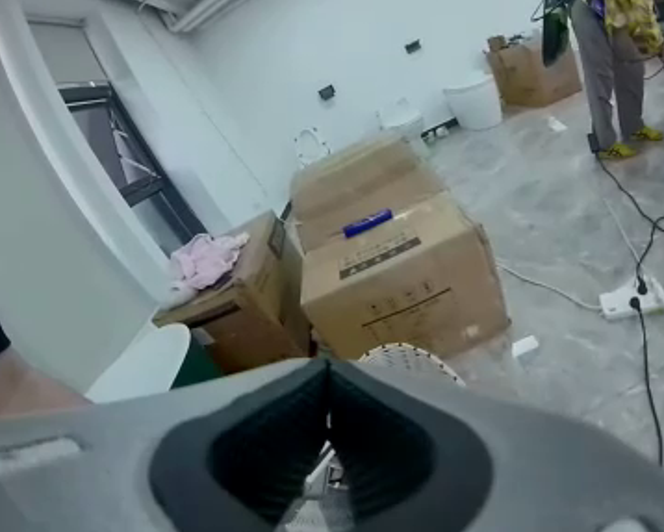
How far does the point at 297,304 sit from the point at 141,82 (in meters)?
2.05

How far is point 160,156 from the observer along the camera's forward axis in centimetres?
189.6

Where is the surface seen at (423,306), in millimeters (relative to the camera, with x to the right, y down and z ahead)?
(271, 124, 819)

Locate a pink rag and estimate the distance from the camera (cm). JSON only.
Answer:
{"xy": [210, 256], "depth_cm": 113.8}

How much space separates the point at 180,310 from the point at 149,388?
322 millimetres

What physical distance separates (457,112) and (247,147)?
96.02 inches

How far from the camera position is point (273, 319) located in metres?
1.05

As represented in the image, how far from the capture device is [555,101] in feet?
6.79

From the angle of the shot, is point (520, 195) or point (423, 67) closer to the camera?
point (520, 195)

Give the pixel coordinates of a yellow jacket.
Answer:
[624, 36]

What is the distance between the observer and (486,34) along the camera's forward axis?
2328mm

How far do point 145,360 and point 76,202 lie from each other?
994mm

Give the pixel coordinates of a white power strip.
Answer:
(633, 299)

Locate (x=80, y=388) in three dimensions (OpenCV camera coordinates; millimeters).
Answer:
(-1094, 586, 962)

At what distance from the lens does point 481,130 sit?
243.4 cm

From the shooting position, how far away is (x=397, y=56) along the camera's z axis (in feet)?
8.41

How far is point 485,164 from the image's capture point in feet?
6.22

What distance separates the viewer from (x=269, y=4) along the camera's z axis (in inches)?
88.77

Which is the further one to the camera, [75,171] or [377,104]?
[377,104]

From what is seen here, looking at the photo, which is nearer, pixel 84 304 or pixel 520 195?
pixel 84 304
